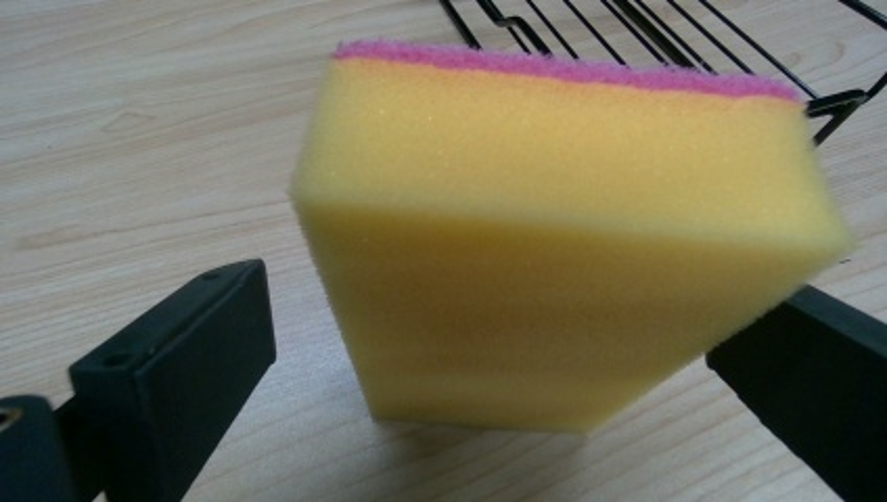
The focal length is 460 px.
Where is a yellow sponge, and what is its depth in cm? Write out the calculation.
Position in the image: (555, 252)
Opposite edges: (301, 224), (824, 265)
Size in the image = √((824 − 301)² + (265 − 224)²) = 525 px
Real size ≈ 6.8 cm
Depth = focal length × real size ÷ size in the image = 460 × 6.8 ÷ 525 = 6.0 cm
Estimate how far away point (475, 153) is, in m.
0.058
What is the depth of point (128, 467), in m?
0.061
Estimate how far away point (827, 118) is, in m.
0.218
